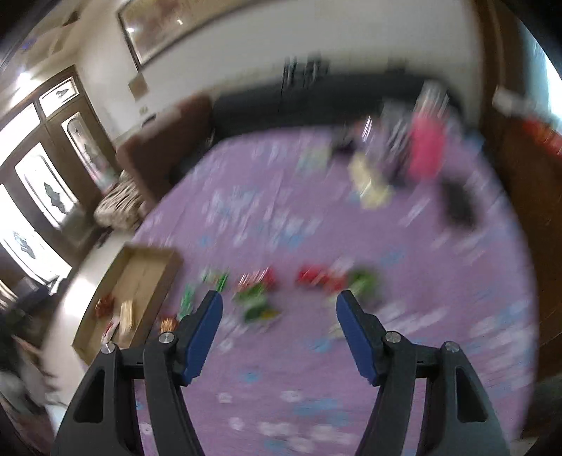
range to the spot at (279, 361)	237 mm
pink container position in the image	(426, 147)
